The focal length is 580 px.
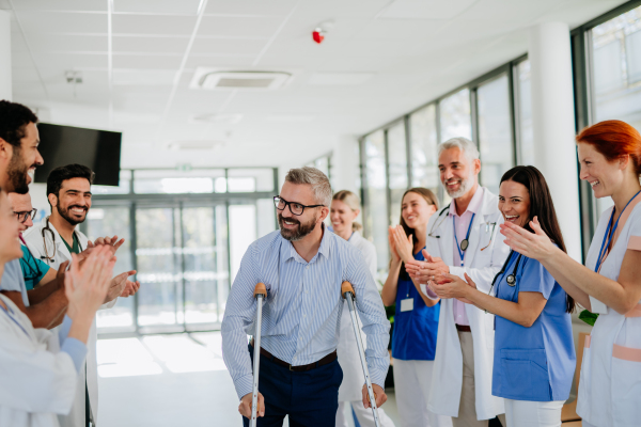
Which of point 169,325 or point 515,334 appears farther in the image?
point 169,325

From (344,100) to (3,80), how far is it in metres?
4.67

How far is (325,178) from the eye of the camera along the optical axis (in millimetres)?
2752

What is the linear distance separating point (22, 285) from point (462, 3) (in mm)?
4061

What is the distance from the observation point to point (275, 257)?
270cm

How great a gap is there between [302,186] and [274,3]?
2517 mm

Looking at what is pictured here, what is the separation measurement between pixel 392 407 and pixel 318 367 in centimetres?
325

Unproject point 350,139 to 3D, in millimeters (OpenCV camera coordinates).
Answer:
(589, -1436, 11297)

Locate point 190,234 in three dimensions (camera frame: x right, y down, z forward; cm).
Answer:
(-279, 45, 1253)

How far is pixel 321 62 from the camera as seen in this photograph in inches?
250

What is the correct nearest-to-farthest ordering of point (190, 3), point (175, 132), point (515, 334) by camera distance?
point (515, 334), point (190, 3), point (175, 132)

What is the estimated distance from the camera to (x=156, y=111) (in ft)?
27.3

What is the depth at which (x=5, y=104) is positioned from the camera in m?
2.00

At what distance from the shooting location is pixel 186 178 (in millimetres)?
14031

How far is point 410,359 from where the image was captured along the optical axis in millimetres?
3760

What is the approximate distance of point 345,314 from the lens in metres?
4.27

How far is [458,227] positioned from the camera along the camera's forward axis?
11.4 feet

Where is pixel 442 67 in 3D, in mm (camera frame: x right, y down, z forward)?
(1429, -1704, 6824)

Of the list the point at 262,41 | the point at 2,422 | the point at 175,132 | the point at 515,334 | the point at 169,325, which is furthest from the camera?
the point at 169,325

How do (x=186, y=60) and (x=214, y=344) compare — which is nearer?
(x=186, y=60)

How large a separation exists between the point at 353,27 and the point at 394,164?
198 inches

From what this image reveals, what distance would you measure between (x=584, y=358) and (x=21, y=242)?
2.49 m

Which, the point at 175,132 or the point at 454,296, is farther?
the point at 175,132
